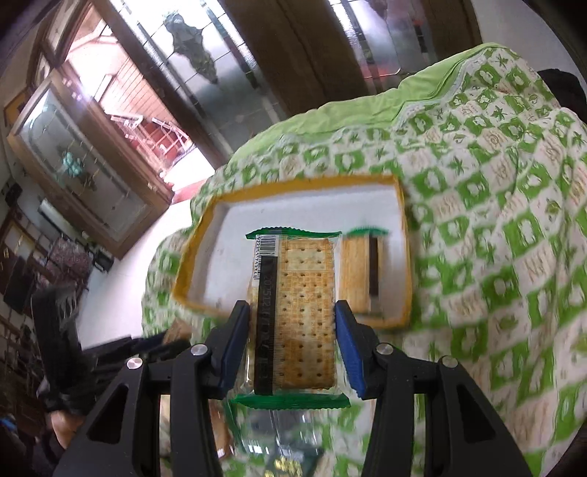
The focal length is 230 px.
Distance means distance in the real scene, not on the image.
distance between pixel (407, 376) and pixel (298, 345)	2.3 inches.
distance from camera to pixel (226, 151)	50.2 inches.
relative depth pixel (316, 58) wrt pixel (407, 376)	24.7 inches.
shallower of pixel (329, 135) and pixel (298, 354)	Pixel (298, 354).
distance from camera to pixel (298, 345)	4.2 inches.
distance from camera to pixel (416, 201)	10.1 inches.
